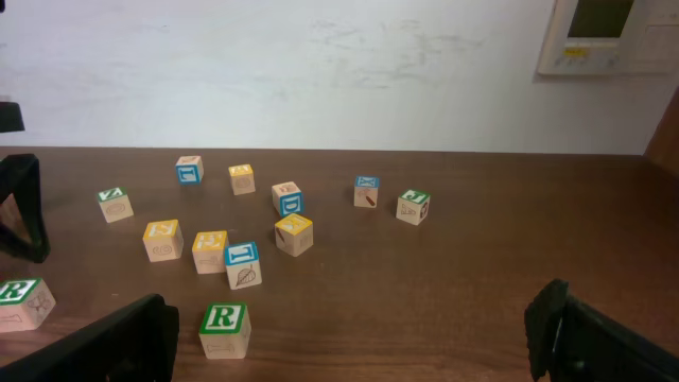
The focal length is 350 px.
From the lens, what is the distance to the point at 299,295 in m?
0.325

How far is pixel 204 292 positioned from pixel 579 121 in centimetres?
65.7

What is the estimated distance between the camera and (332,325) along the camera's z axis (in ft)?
0.974

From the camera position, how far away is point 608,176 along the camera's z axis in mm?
555

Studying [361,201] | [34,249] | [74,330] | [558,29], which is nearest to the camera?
[34,249]

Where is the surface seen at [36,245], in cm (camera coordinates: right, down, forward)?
(-22.2, 4.1, 25.3)

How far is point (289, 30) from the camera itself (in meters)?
0.530

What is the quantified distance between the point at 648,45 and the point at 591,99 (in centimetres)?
10.1

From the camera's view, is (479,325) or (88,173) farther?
(88,173)

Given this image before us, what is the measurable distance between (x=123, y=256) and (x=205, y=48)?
1.128ft

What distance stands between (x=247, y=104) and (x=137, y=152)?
22.0 cm

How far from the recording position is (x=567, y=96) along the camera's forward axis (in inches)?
22.81

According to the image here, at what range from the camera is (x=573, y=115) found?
0.597m

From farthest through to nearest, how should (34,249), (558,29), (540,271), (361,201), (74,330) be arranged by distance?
(558,29)
(361,201)
(540,271)
(74,330)
(34,249)

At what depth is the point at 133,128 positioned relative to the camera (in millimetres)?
611

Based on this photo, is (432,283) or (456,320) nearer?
(456,320)

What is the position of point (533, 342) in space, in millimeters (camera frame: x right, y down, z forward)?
(53, 41, 92)

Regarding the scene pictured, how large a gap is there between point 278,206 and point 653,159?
26.40 inches

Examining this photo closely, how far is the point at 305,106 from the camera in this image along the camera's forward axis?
591mm

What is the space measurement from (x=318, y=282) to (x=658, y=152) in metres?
0.663

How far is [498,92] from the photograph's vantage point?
0.578 meters

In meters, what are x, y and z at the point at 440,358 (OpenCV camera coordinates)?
(0.083, 0.133, 0.271)

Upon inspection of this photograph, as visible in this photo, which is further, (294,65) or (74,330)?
(294,65)
